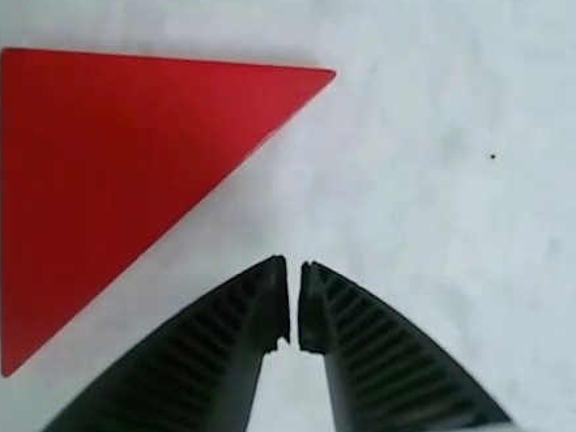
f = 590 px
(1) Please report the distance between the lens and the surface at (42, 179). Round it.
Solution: About 5 in.
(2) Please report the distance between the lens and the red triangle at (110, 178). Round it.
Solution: About 5 in.
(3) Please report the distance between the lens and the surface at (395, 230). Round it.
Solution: About 6 in.
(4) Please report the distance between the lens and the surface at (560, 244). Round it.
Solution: About 6 in.
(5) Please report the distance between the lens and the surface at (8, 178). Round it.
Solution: About 5 in.
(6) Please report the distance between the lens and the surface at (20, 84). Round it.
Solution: About 5 in.
